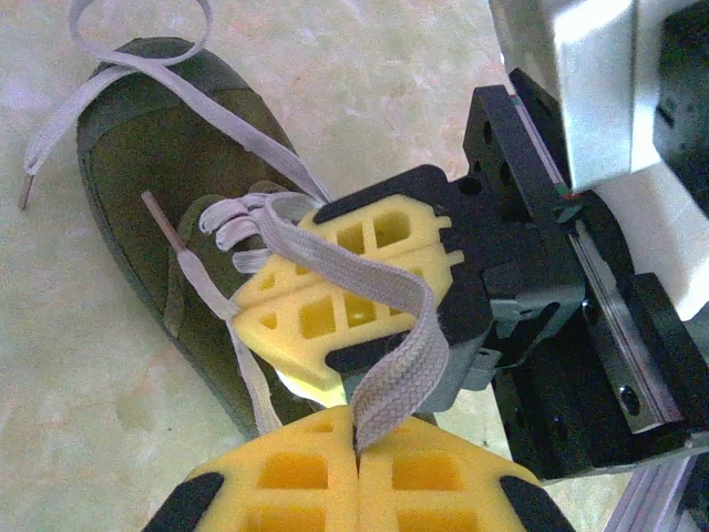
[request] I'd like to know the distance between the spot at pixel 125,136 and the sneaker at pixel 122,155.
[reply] 0.9 centimetres.
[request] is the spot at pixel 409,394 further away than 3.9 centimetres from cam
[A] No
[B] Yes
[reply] B
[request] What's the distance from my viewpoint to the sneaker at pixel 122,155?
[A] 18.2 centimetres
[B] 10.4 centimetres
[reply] A
